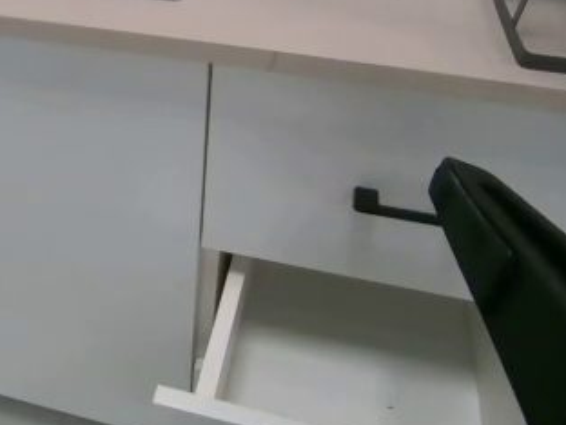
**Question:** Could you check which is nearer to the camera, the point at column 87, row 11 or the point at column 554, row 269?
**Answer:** the point at column 554, row 269

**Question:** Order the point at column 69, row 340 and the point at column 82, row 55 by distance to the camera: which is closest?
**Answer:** the point at column 82, row 55

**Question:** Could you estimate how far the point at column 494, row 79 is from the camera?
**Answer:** 18.0 inches

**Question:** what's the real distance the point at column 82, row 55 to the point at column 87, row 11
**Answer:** 1.4 inches

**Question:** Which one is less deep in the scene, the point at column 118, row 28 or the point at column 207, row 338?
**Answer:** the point at column 118, row 28

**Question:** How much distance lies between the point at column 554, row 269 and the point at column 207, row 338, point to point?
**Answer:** 25.1 inches

